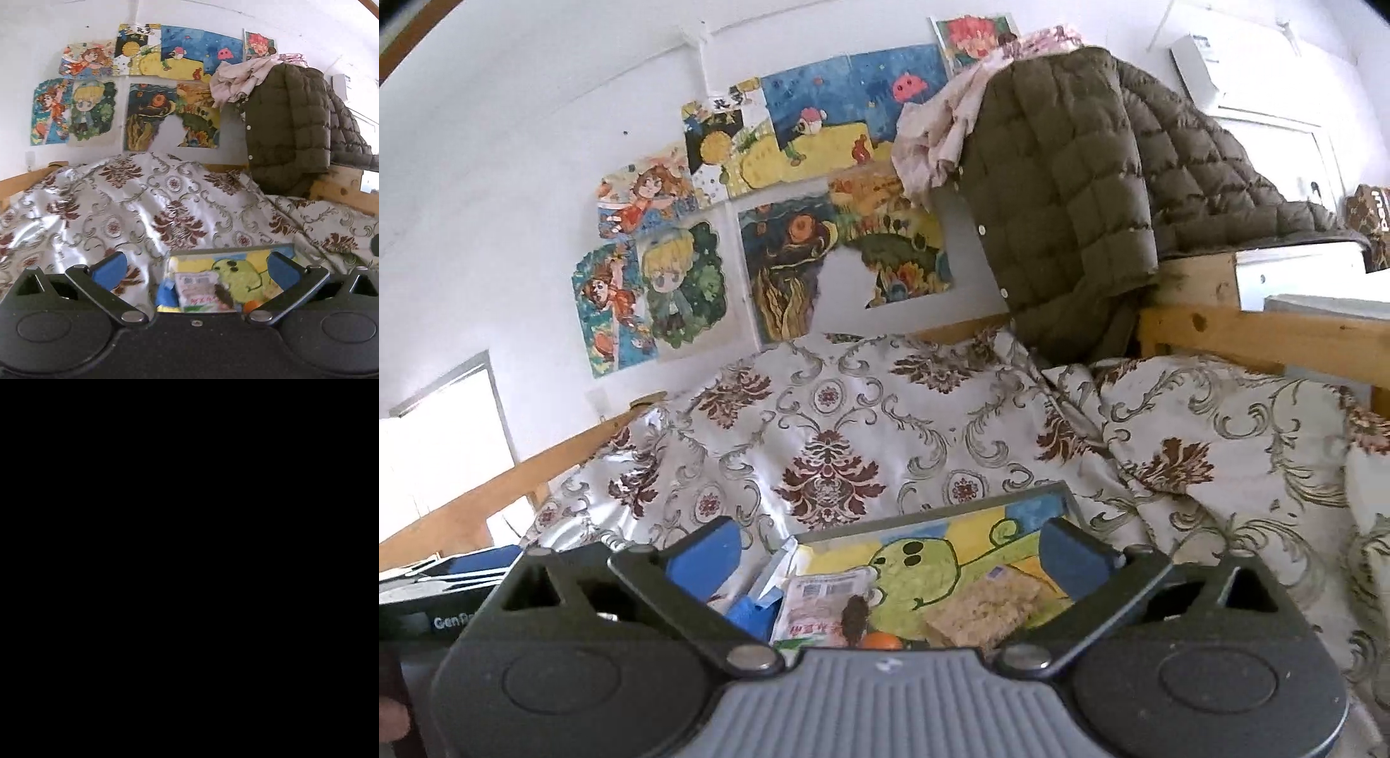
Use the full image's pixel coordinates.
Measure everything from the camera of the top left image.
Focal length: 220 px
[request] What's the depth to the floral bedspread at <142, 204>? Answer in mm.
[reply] 670 mm
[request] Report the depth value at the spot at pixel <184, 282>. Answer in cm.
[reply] 44.5 cm
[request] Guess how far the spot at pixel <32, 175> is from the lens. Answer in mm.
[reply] 702 mm
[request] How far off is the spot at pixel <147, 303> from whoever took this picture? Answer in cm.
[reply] 35.9 cm
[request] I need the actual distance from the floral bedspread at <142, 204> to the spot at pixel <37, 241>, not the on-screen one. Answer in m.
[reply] 0.344 m
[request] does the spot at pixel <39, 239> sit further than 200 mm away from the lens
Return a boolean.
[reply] true
